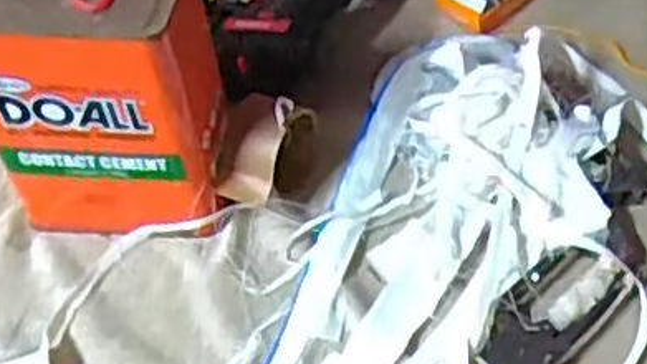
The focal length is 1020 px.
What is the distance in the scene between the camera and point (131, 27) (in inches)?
29.03

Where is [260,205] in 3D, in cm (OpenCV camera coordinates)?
(-5.0, 1.9, 86.2)

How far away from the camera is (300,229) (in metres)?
0.866

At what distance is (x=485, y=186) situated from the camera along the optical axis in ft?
2.739

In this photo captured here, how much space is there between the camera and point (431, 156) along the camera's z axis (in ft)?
2.930

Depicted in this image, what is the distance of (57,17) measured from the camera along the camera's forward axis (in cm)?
73.9

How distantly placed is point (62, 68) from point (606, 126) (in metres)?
0.442

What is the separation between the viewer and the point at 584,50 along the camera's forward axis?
3.185 ft

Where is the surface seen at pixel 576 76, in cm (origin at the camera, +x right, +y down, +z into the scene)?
(23.7, -9.8, 93.2)

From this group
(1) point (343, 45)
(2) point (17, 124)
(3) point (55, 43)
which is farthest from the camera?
(1) point (343, 45)

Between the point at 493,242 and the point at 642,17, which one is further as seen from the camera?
the point at 642,17

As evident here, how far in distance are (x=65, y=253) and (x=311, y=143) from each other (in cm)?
22.1

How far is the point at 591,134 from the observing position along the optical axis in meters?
0.850

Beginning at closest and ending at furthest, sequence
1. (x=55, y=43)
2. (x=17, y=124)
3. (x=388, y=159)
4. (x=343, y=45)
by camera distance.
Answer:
(x=55, y=43) < (x=17, y=124) < (x=388, y=159) < (x=343, y=45)

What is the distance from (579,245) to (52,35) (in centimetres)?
42.3

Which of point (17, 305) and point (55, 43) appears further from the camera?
point (17, 305)

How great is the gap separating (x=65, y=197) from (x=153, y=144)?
10.6 centimetres

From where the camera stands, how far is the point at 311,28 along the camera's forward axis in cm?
97.3

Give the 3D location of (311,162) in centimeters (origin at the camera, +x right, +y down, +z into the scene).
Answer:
(-0.9, -1.7, 90.8)

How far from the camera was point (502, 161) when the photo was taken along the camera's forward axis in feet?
2.758

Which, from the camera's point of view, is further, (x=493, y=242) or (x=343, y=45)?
(x=343, y=45)

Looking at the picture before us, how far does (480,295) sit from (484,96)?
18.0 centimetres

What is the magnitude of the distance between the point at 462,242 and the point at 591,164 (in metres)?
0.131
